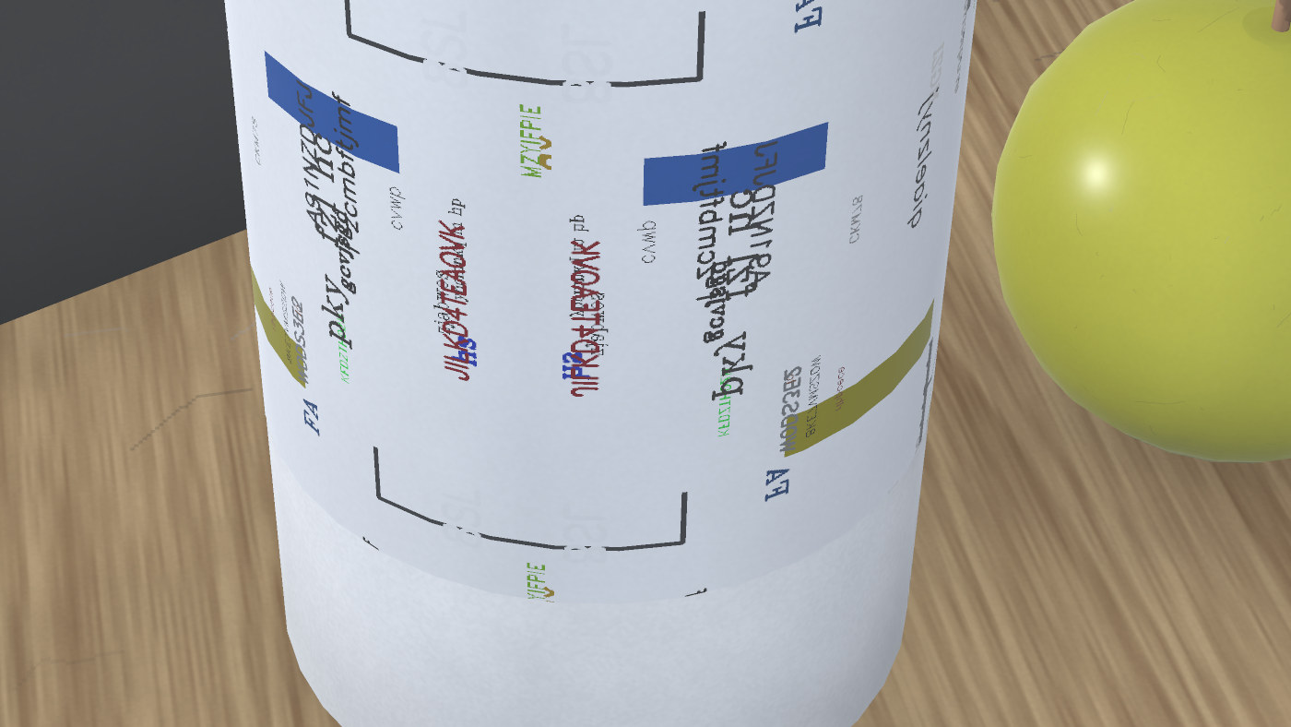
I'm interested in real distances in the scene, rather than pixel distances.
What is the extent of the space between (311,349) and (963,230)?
0.522 feet

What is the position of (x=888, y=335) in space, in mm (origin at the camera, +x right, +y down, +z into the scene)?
(29, -3, 319)

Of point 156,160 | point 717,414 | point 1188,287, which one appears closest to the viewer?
point 717,414

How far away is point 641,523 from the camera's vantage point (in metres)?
0.317

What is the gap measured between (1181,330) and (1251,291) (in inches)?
0.44

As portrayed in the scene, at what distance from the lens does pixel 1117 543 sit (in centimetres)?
39.2

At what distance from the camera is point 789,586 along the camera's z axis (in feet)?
1.093

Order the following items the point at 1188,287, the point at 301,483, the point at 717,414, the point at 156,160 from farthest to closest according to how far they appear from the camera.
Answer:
the point at 156,160 → the point at 1188,287 → the point at 301,483 → the point at 717,414

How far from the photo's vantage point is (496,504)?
31.6 centimetres

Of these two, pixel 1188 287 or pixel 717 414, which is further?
pixel 1188 287

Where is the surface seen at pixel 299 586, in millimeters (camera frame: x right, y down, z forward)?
(-46, 29, 356)

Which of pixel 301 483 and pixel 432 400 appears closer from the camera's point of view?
pixel 432 400

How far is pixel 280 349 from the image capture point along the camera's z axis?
1.077 ft

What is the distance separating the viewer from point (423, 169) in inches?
11.34

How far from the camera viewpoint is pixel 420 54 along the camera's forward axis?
0.278 metres

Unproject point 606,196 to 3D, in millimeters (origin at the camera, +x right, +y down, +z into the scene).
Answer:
(-4, -18, 285)

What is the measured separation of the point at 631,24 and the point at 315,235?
0.053 meters

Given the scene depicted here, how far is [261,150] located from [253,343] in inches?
4.58

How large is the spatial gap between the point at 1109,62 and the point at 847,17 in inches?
4.21

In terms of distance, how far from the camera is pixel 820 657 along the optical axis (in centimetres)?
34.7

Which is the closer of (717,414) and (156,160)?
(717,414)

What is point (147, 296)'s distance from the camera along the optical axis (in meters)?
0.431
